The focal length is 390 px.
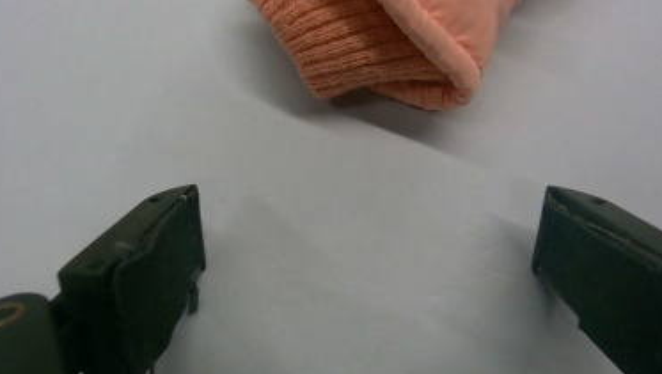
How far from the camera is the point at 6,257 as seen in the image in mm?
107

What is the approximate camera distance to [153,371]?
9.2 cm

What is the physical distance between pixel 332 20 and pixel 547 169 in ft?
0.257

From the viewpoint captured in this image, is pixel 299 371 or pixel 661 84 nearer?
pixel 299 371

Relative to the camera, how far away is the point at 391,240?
0.357 ft

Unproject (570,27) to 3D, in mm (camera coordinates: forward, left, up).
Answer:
(143, -90, 60)

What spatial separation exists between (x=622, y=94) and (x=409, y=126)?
0.246 ft

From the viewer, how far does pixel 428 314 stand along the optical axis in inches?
3.95

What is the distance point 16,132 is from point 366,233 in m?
0.117

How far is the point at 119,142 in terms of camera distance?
123 mm

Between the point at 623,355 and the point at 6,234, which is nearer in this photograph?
the point at 623,355

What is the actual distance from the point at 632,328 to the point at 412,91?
0.265 feet

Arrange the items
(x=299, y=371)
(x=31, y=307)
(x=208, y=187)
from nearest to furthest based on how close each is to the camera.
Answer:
(x=31, y=307)
(x=299, y=371)
(x=208, y=187)

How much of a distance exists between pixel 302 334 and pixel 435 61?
0.078 metres

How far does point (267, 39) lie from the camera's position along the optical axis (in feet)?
0.463

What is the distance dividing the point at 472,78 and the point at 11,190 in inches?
5.41

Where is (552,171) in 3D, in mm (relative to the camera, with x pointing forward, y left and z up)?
(117, -68, 5)

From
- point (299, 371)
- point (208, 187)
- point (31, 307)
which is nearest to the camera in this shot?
point (31, 307)

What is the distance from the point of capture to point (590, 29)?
142 millimetres

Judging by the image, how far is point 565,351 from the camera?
9.6cm

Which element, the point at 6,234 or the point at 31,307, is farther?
the point at 6,234

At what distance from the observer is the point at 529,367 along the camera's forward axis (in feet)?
0.311

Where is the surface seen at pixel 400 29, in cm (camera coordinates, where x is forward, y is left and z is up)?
(10.3, -1.9, 4.3)
